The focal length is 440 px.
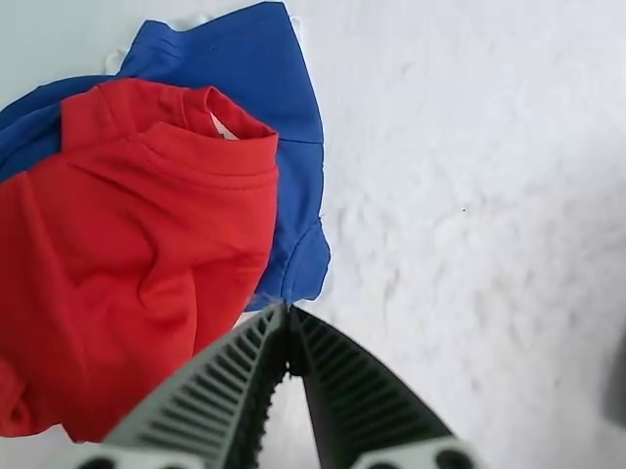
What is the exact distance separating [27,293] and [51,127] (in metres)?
0.099

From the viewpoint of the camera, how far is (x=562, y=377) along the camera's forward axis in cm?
27.7

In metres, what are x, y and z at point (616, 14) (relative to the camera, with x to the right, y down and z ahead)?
(0.197, -0.144, 0.285)

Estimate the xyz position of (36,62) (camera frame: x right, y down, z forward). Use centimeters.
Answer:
(-20.1, -12.5, 32.0)

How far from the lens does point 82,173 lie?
0.726ft

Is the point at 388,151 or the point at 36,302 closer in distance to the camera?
the point at 36,302

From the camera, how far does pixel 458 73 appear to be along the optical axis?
29.2cm

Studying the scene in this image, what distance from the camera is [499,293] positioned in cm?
28.3

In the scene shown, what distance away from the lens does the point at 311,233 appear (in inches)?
10.76

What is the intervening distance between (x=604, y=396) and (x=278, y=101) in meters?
0.273

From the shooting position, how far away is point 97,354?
0.746ft

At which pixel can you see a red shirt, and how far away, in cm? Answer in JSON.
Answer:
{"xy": [128, 254], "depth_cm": 23.1}

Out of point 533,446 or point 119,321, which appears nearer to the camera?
point 119,321

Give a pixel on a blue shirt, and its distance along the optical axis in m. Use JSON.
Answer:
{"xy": [265, 79], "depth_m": 0.275}

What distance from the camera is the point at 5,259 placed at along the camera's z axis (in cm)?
21.7

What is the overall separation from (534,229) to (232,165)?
19.3cm

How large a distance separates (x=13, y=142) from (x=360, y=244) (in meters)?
0.218

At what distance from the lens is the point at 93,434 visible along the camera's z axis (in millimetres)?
228
